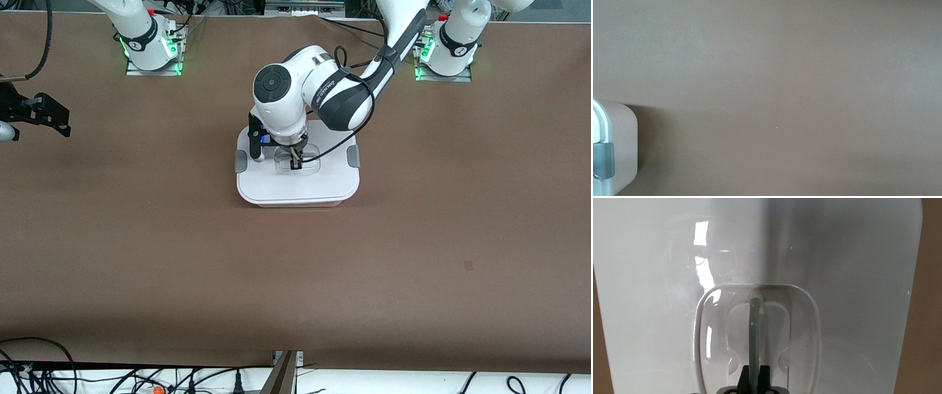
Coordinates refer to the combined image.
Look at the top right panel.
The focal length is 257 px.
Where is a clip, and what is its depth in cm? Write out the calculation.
Location: (601, 162)
Endpoints: (601, 142), (602, 179)
Apparent span = √((602 − 601)² + (179 − 142)²) = 37 px
Real span ≈ 6.8 cm
Depth = focal length × real span ÷ apparent span = 257 × 6.8 ÷ 37 = 47.2 cm
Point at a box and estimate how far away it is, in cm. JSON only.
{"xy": [624, 142], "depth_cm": 52.8}
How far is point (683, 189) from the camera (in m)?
0.615
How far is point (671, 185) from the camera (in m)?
0.613
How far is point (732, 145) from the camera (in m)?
0.602
